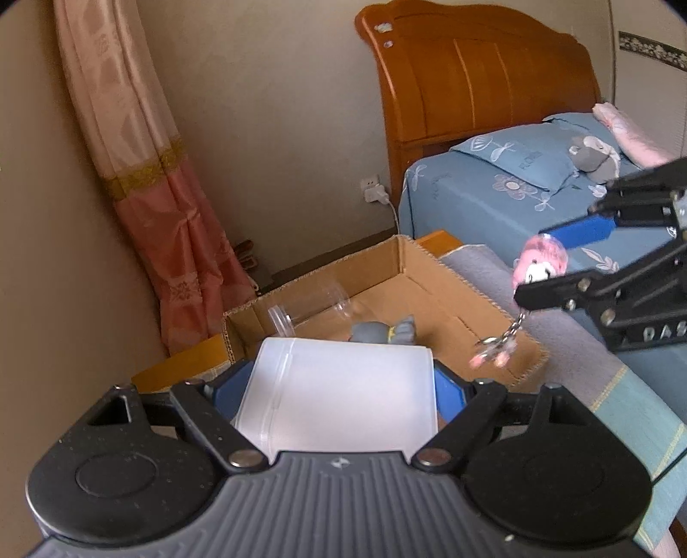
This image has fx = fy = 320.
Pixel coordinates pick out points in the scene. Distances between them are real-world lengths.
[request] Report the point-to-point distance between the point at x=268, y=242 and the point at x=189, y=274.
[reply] The distance is about 49 cm.
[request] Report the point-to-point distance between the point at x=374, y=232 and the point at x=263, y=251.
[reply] The distance is about 48 cm.
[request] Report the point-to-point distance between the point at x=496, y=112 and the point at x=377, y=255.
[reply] The distance is about 112 cm.
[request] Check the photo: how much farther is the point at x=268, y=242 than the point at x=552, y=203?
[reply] Roughly 46 cm.
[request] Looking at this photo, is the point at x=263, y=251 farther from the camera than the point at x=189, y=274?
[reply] Yes.
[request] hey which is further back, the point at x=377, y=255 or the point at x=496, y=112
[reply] The point at x=496, y=112, I'd say.
